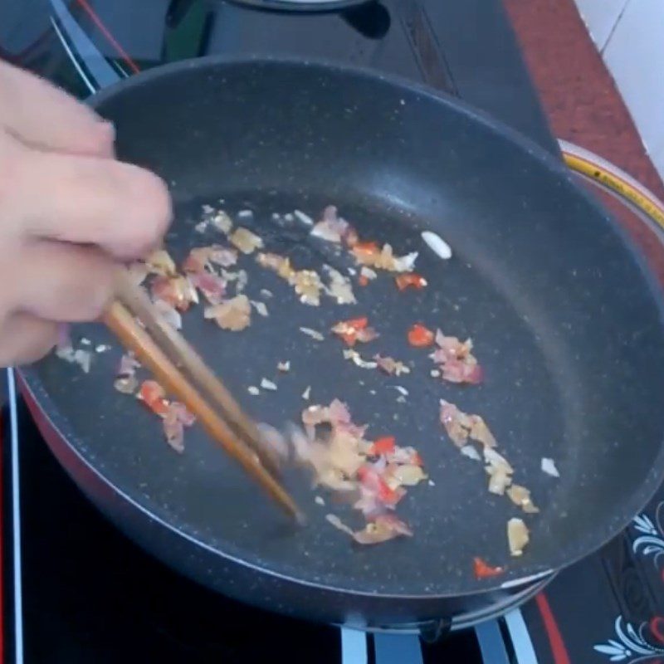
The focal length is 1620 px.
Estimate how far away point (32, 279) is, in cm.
53.1
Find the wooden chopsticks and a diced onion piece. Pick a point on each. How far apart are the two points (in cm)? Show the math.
Wooden chopsticks: pixel (192, 384), depth ≈ 65.9 cm
Diced onion piece: pixel (382, 530), depth ≈ 72.7 cm
Difference in the image plane ≈ 10.4 cm
Depth difference = 72.7 − 65.9 = 6.8 cm
Straight-line distance = √(difference in the image plane² + depth difference²) = √(10.4² + 6.8²) = 12.4 cm
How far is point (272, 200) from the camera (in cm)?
85.7
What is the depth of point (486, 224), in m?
0.870
